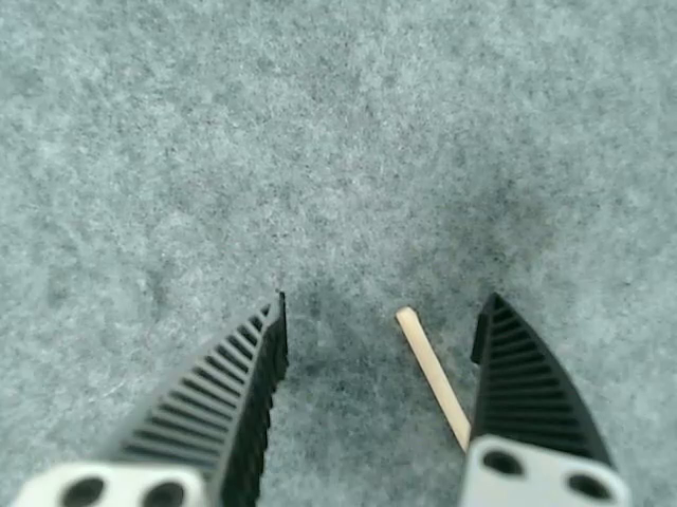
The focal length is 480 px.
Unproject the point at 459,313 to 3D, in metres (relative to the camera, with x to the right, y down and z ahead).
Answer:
(0.039, 0.018, 0.151)

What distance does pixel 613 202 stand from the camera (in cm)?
16.0

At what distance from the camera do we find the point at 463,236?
15.1cm

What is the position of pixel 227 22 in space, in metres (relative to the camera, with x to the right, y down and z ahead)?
(-0.032, -0.067, 0.138)

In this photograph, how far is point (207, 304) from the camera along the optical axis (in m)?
0.138

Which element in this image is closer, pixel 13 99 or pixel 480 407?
pixel 480 407

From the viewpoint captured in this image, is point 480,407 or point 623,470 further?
point 623,470

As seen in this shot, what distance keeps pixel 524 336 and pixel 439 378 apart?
4.6cm

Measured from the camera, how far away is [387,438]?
0.148 m

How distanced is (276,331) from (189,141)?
0.062m

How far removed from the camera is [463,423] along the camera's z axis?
0.148 metres

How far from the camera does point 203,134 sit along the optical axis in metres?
0.137

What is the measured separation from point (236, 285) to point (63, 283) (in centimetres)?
4.6

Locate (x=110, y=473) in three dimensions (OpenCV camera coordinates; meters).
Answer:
(-0.034, 0.032, 0.071)

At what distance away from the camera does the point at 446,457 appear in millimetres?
151

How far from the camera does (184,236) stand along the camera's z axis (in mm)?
137

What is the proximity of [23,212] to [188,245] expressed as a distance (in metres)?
0.044

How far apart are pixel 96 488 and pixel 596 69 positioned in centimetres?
17.8

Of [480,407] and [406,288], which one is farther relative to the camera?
[406,288]

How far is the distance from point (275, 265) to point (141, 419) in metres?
0.064

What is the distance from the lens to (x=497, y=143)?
152 mm
